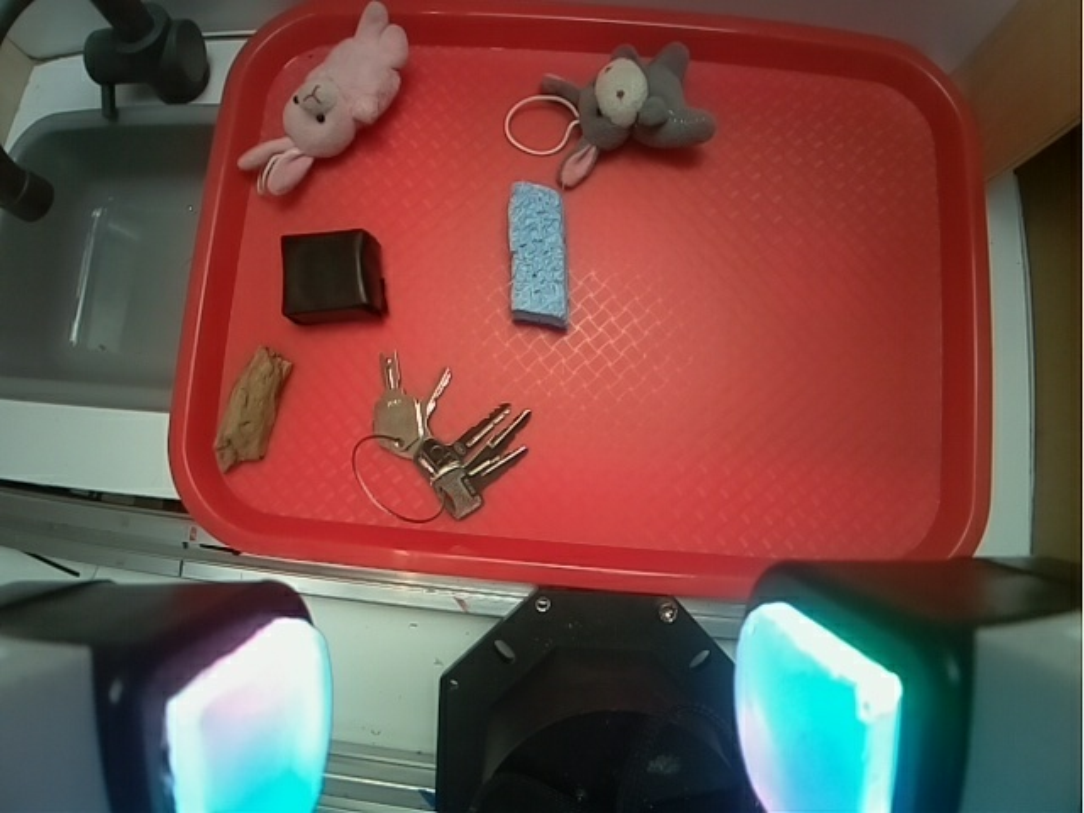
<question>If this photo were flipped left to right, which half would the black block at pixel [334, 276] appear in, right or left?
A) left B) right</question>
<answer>B</answer>
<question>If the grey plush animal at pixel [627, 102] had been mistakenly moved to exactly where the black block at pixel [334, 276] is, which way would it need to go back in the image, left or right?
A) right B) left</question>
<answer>A</answer>
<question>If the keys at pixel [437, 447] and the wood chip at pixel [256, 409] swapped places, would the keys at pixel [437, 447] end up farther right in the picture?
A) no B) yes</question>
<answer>A</answer>
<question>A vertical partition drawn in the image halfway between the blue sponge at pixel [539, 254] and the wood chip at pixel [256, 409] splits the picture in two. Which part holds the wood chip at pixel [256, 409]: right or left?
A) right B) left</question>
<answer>B</answer>
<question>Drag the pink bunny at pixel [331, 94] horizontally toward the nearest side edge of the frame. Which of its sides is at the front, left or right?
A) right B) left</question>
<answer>B</answer>
